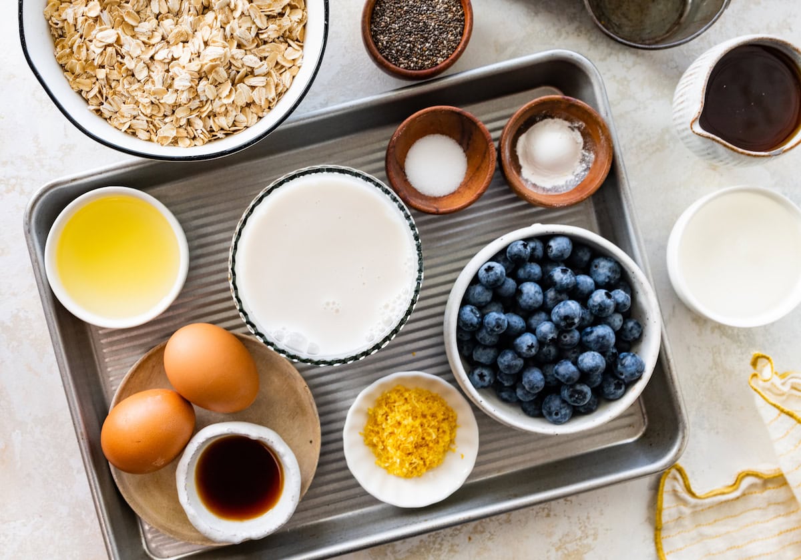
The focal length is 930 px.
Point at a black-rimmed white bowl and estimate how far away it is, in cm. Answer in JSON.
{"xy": [318, 285], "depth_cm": 50.9}
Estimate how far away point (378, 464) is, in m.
0.55
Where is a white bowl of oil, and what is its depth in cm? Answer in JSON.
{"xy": [115, 257], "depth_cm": 54.5}
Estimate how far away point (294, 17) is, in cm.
52.6
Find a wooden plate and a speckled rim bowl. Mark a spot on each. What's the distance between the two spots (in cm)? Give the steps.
Wooden plate: at (265, 411), depth ≈ 55.2 cm
Speckled rim bowl: at (637, 312), depth ≈ 52.8 cm
Gap in the image plane ≈ 22.3 cm
Depth gap = 55.2 − 52.8 = 2.4 cm
Total distance = √(gap in the image plane² + depth gap²) = √(22.3² + 2.4²) = 22.4 cm
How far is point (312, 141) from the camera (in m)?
0.56
